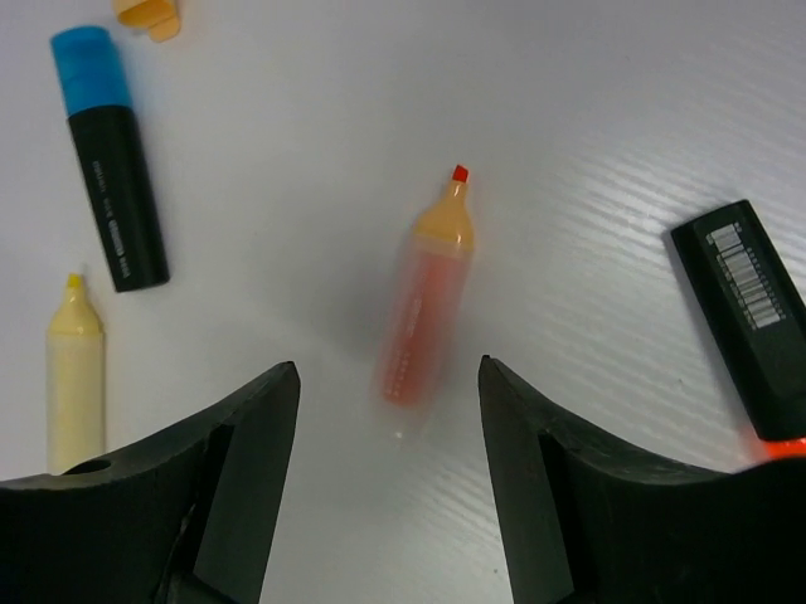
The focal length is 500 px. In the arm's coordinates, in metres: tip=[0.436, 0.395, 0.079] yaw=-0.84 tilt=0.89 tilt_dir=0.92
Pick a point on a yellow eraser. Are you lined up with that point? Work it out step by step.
Yellow eraser: pixel (139, 19)
Going straight down, the gripper lands at: (414, 356)
Error right in the image: about -0.105 m
Error up in the image: about 0.133 m
Image right, in the arm's axes = (cos(yaw), sin(yaw)) = (cos(-0.84), sin(-0.84)) = (0.667, -0.745)
Image up, in the arm's axes = (-sin(yaw), cos(yaw)) = (0.745, 0.667)
Move = error right * image right + error up * image up = -0.105 * (0.667, -0.745) + 0.133 * (0.745, 0.667) = (0.029, 0.167) m
Target = tip + move = (0.436, 0.395) + (0.029, 0.167) = (0.465, 0.562) m
Length of the move = sqrt(0.029^2 + 0.167^2) = 0.169 m
Lined up (within 0.02 m)? 0.169 >= 0.02, so no
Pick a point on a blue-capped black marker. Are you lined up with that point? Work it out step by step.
Blue-capped black marker: pixel (102, 120)
Going straight down, the gripper lands at: (414, 356)
Error right in the image: about -0.120 m
Error up in the image: about 0.094 m
Image right, in the arm's axes = (cos(yaw), sin(yaw)) = (cos(-0.84), sin(-0.84)) = (0.667, -0.745)
Image up, in the arm's axes = (-sin(yaw), cos(yaw)) = (0.745, 0.667)
Move = error right * image right + error up * image up = -0.120 * (0.667, -0.745) + 0.094 * (0.745, 0.667) = (-0.010, 0.152) m
Target = tip + move = (0.436, 0.395) + (-0.010, 0.152) = (0.426, 0.547) m
Length of the move = sqrt((-0.010)^2 + 0.152^2) = 0.152 m
Lined up (within 0.02 m)? 0.152 >= 0.02, so no
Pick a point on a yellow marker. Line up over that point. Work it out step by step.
Yellow marker: pixel (77, 430)
Going straight down, the gripper lands at: (414, 356)
Error right in the image: about -0.153 m
Error up in the image: about -0.034 m
Image right, in the arm's axes = (cos(yaw), sin(yaw)) = (cos(-0.84), sin(-0.84)) = (0.667, -0.745)
Image up, in the arm's axes = (-sin(yaw), cos(yaw)) = (0.745, 0.667)
Move = error right * image right + error up * image up = -0.153 * (0.667, -0.745) + (-0.034) * (0.745, 0.667) = (-0.127, 0.091) m
Target = tip + move = (0.436, 0.395) + (-0.127, 0.091) = (0.309, 0.486) m
Length of the move = sqrt((-0.127)^2 + 0.091^2) = 0.156 m
Lined up before moving (within 0.02 m)? 0.156 >= 0.02, so no
